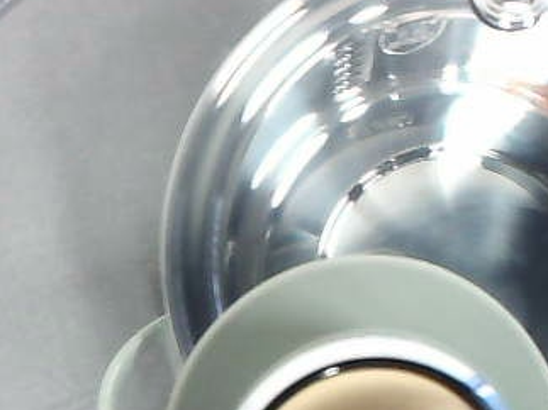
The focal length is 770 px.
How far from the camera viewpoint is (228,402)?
11.7cm

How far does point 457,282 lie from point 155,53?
1.185ft

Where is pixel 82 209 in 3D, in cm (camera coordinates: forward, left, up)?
(43.3, 10.1, -0.3)

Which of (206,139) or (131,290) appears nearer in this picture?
(206,139)

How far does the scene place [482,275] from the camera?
390 millimetres

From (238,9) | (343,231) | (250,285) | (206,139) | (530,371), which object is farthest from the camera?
(238,9)

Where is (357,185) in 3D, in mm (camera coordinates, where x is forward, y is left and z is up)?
(384, -41, 10)

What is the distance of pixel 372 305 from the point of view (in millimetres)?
115

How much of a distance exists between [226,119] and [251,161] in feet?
0.071

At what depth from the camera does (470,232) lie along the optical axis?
39.5 cm

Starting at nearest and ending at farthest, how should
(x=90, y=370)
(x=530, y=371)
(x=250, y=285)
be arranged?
(x=530, y=371)
(x=250, y=285)
(x=90, y=370)

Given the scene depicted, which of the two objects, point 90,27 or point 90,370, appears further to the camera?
point 90,27

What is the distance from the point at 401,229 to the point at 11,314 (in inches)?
8.14

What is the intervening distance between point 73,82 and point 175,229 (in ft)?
0.630

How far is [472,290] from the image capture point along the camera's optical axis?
0.382 feet

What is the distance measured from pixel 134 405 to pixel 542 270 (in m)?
0.223

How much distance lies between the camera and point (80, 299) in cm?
42.1

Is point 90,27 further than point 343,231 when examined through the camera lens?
Yes

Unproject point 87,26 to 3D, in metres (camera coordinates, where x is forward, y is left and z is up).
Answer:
(0.459, 0.101, 0.098)

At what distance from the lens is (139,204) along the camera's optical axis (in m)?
0.431

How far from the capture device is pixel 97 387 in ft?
1.339

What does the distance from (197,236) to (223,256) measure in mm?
14

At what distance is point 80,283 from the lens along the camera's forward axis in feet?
1.387
